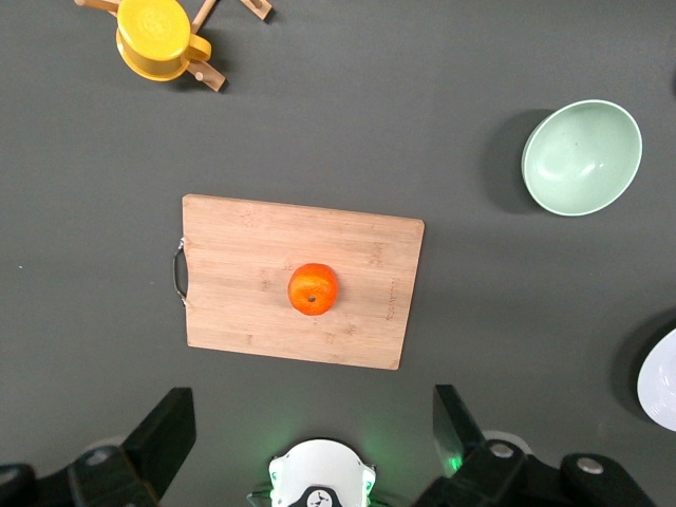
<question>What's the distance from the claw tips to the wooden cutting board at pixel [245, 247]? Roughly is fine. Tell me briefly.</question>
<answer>The wooden cutting board is 44 cm away.</answer>
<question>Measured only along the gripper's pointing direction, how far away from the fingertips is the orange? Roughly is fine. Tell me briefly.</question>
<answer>37 cm.</answer>
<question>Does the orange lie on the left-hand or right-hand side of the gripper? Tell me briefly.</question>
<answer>It's left for the orange.</answer>
